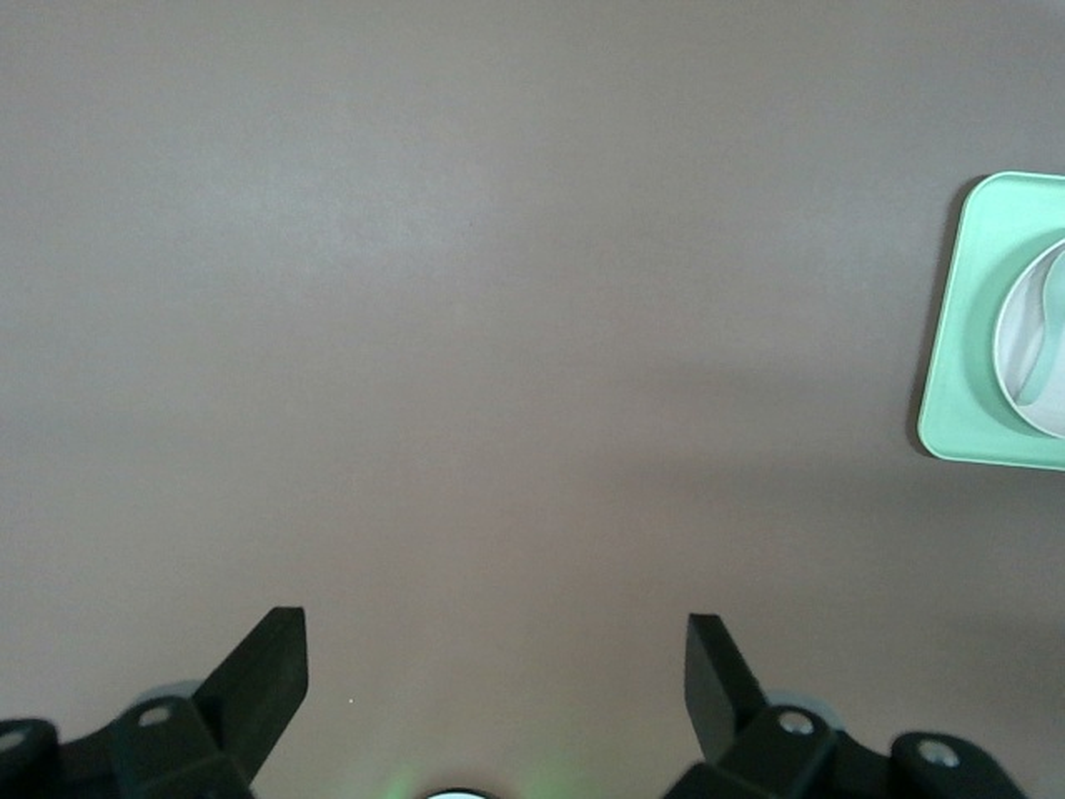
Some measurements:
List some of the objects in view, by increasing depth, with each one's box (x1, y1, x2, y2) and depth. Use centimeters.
1. mint green tray: [919, 171, 1065, 469], 57.9 cm
2. white bowl: [993, 240, 1065, 438], 58.4 cm

